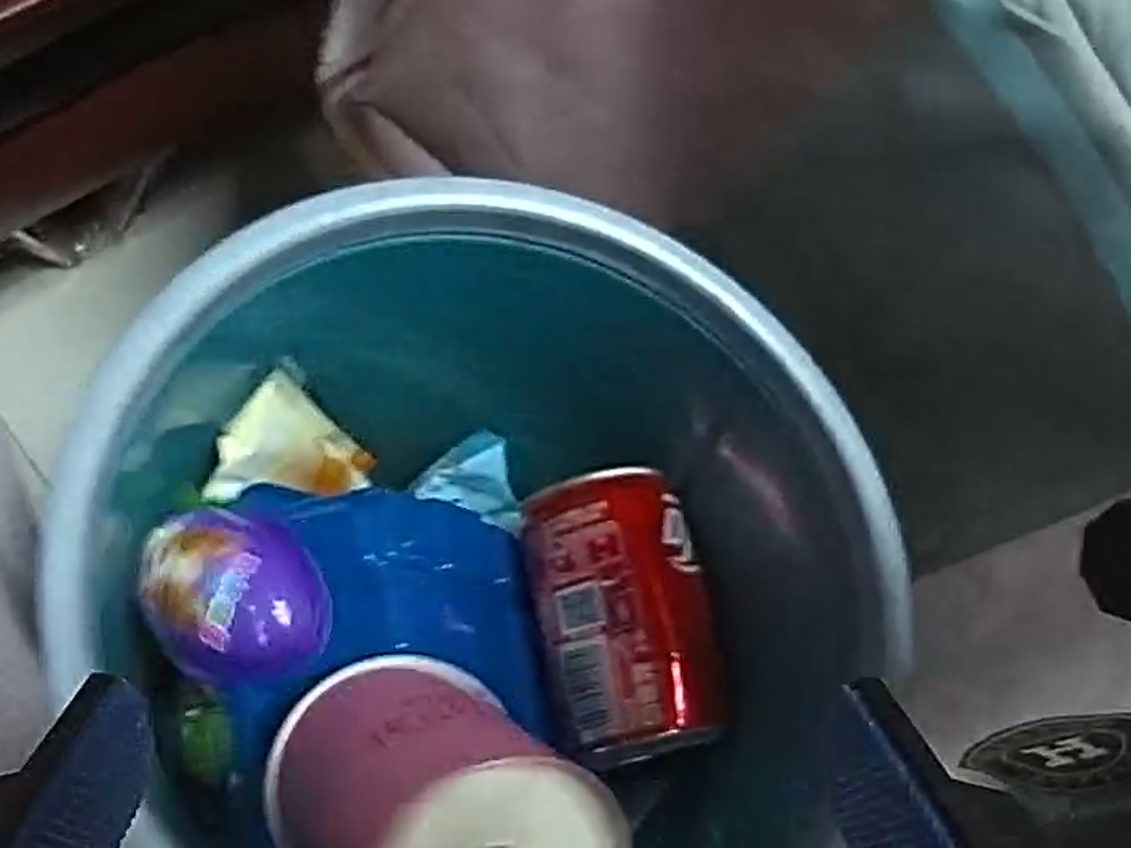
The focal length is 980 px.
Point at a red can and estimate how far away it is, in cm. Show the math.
Pixel: (627, 622)
Opposite edges: (594, 471), (652, 756)
Size in pixels = sqrt((652 - 594)^2 + (756 - 471)^2) = 291 px
Actual size: about 9.4 cm
Distance = focal length * actual size / size in pixels = 980 * 9.4 / 291 = 31.7 cm
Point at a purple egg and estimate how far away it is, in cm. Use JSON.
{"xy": [230, 598], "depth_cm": 24.3}
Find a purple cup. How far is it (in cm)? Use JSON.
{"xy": [451, 821], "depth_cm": 18.4}
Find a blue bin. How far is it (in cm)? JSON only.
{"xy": [491, 214], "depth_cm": 27.6}
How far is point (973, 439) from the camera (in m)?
0.283
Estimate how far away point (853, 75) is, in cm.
26.0
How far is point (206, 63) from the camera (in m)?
0.552
